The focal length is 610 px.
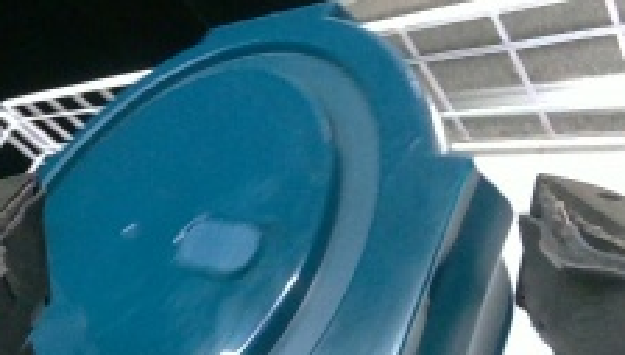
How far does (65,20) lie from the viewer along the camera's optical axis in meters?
1.028

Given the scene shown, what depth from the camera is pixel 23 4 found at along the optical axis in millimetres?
971

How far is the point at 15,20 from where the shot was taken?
3.166 feet

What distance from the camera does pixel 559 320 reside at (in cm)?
9.6

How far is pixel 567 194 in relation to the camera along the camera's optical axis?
0.309 feet

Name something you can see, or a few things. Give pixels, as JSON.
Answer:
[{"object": "white wire rack", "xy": [618, 48]}]

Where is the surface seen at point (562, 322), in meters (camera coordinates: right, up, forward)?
(0.036, -0.021, 0.095)

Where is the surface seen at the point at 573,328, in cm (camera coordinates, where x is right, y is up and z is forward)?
(3.7, -2.2, 9.3)

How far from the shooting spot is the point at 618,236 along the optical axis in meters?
0.084

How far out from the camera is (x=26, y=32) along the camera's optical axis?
3.218ft

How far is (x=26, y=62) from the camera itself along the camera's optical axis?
988mm
